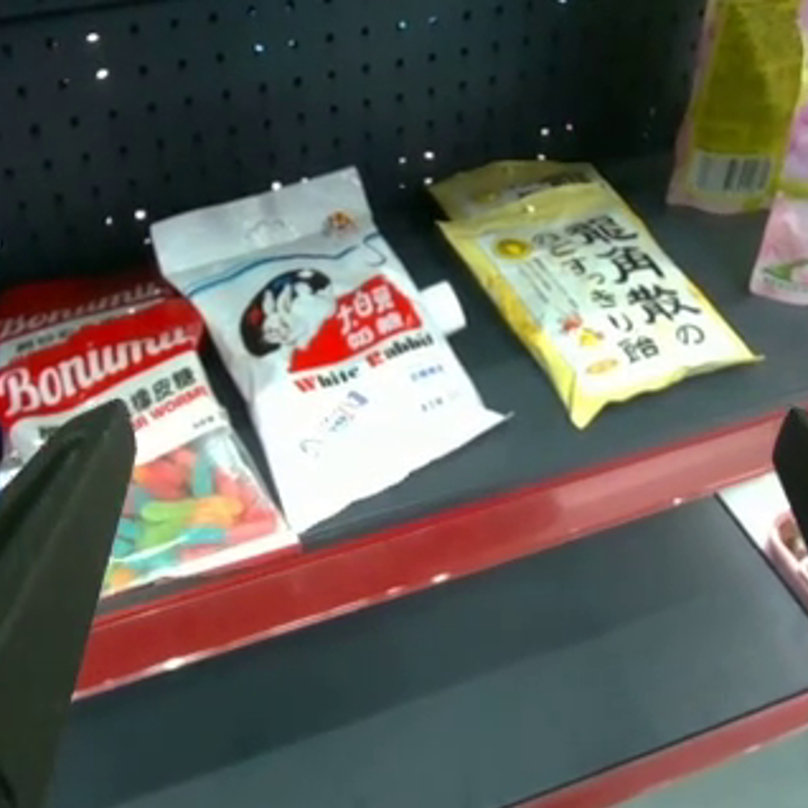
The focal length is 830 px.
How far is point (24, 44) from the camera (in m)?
0.48
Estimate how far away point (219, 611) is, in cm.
42.7
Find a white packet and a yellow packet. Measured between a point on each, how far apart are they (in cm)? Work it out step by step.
White packet: at (278, 257), depth ≈ 51.5 cm
Yellow packet: at (611, 316), depth ≈ 51.3 cm
Gap in the image plane ≈ 20.9 cm
Depth gap = 51.5 - 51.3 = 0.2 cm
Total distance = √(gap in the image plane² + depth gap²) = √(20.9² + 0.2²) = 20.9 cm
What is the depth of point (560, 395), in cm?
50.0
